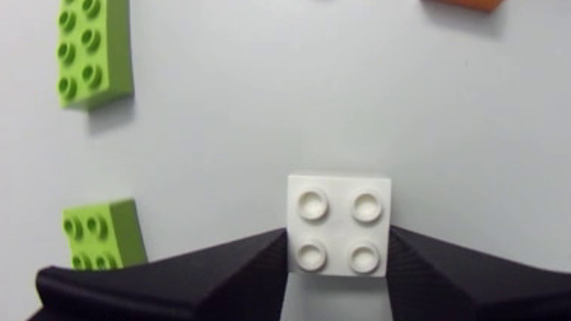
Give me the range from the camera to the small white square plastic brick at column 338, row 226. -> 11 cm or so.
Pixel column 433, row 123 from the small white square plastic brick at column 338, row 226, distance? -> 5 cm or so.
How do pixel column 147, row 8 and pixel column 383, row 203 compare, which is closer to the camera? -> Pixel column 383, row 203.
